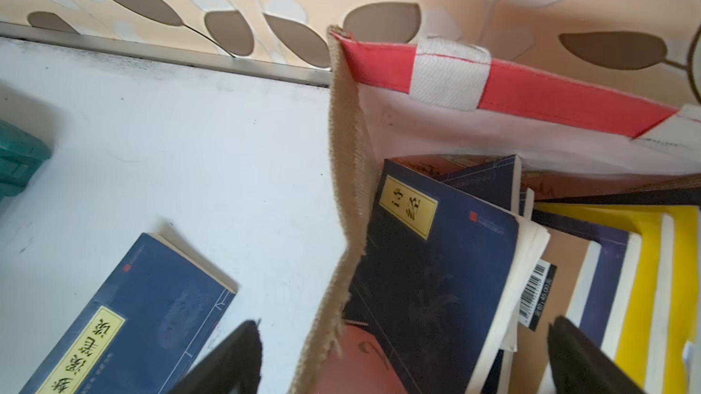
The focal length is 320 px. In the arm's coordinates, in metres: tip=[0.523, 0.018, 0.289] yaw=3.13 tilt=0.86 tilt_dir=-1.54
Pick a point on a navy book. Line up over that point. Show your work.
Navy book: at (432, 274)
Spot straight below the gripper: (409, 315)
Offset right in the picture ≈ 0.019 m
Offset up in the picture ≈ 0.029 m
Picture right, in the arm's axes = (cos(yaw), sin(yaw)) = (cos(3.13), sin(3.13)) = (-1.000, 0.012)
Picture up, in the arm's axes = (-sin(yaw), cos(yaw)) = (-0.012, -1.000)
Move = offset right × picture right + offset up × picture up = 0.019 × (-1.000, 0.012) + 0.029 × (-0.012, -1.000) = (-0.019, -0.029) m
New position = tip + move = (0.523, 0.018) + (-0.019, -0.029) = (0.504, -0.011) m
Length of the move = √((-0.019)² + (-0.029)²) = 0.035 m
Lined up already (within 0.02 m)? 0.035 ≥ 0.02, so no
